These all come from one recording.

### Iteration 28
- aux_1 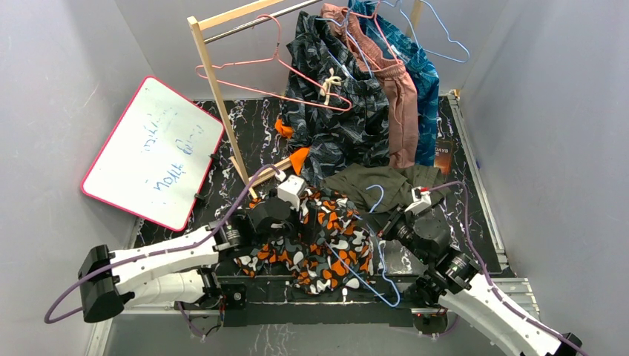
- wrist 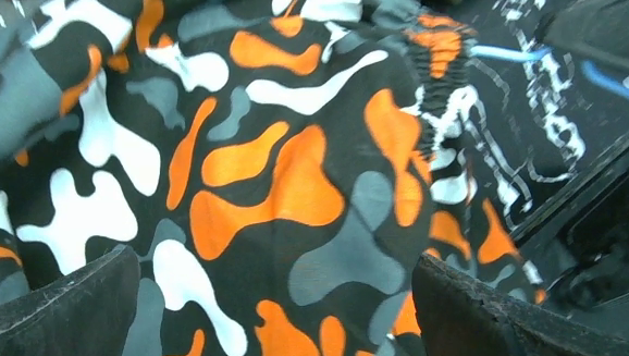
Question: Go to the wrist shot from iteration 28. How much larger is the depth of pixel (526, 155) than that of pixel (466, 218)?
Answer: 6.8 centimetres.

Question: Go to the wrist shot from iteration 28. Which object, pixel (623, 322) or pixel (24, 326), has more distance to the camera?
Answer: Pixel (623, 322).


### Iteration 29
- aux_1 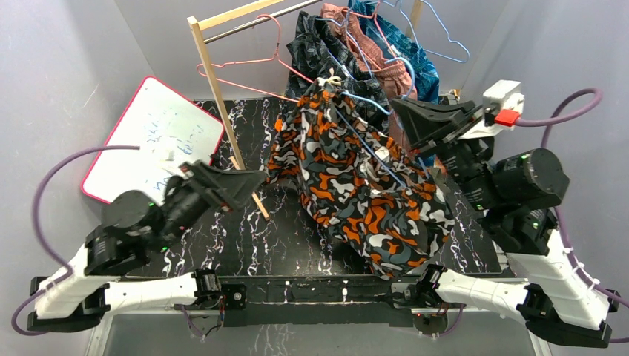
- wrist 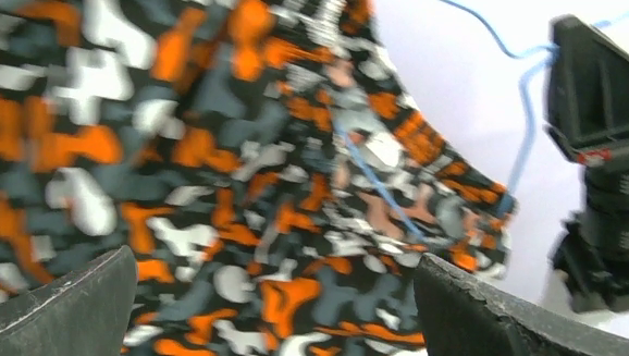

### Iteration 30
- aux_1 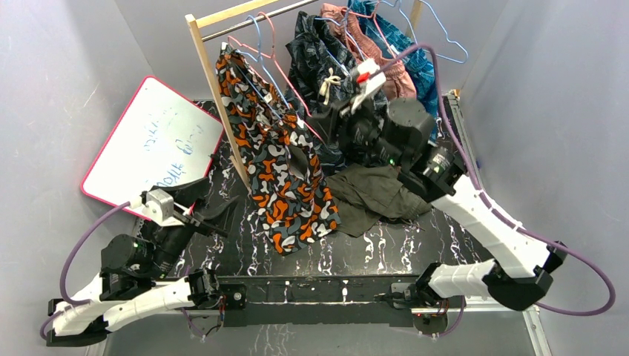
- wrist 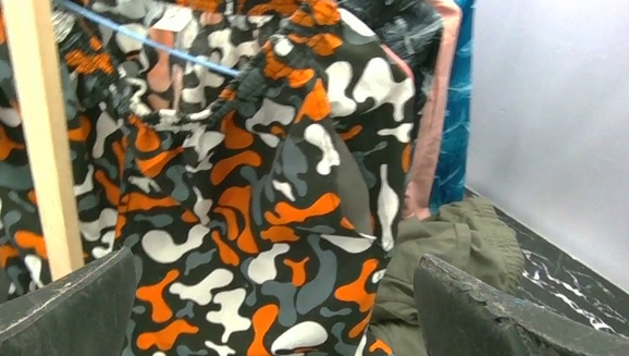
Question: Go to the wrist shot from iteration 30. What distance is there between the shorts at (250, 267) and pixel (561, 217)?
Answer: 68.0 centimetres.

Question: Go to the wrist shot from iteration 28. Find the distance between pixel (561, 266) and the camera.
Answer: 36.9 centimetres.

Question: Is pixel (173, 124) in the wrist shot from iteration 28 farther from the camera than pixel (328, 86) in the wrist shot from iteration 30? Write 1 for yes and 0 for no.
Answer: 0

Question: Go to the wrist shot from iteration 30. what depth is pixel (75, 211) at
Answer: 30.4 centimetres.

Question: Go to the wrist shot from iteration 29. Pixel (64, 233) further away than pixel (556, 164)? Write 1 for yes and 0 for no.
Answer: 0

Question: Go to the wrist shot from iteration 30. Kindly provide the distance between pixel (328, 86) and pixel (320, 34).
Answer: 3.5 centimetres.

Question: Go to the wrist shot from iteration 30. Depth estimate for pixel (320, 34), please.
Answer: 32.4 centimetres.

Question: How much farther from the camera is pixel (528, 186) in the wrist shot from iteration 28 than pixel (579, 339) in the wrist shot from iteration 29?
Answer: 28.8 centimetres.

